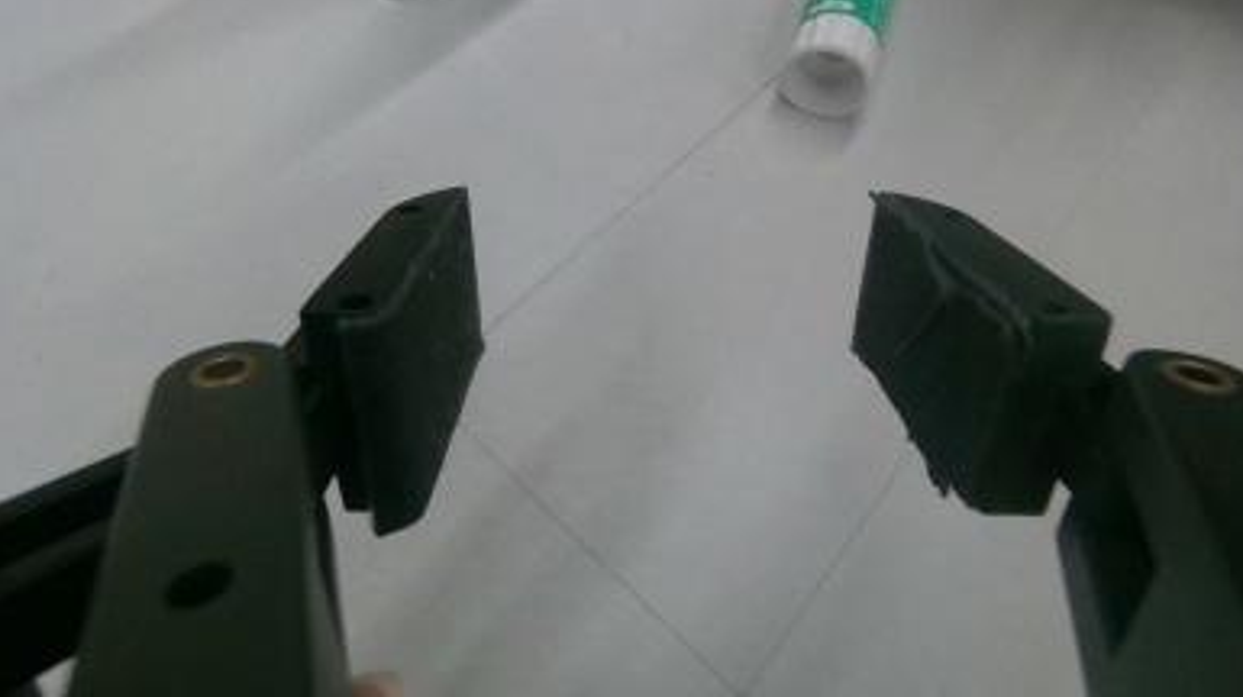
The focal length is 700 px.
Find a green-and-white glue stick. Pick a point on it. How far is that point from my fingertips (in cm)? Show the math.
Where the fingertips would meet: at (654, 279), depth ≈ 10.8 cm
Green-and-white glue stick: at (834, 59), depth ≈ 20.0 cm
Ahead = object depth - fingertip depth = 20.0 - 10.8 = 9.2 cm
Right of the fingertips ≈ 5.6 cm
Down from the fingertips ≈ -6.7 cm
Distance = sqrt(ahead^2 + right^2 + down^2) = sqrt(9.2^2 + 5.6^2 + (-6.7)^2) = 12.7 cm
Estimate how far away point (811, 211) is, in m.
0.191
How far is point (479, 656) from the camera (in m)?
0.136
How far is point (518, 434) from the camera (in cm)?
15.6
